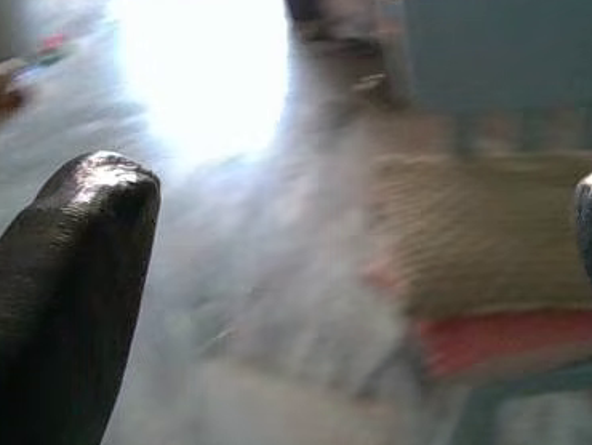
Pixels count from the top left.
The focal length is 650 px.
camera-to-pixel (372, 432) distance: 1.006 meters
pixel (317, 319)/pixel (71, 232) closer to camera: pixel (71, 232)
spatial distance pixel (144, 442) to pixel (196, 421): 0.079 meters
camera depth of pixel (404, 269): 0.706 meters
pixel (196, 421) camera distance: 1.045 meters
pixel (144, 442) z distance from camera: 1.025 meters
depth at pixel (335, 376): 1.085 meters
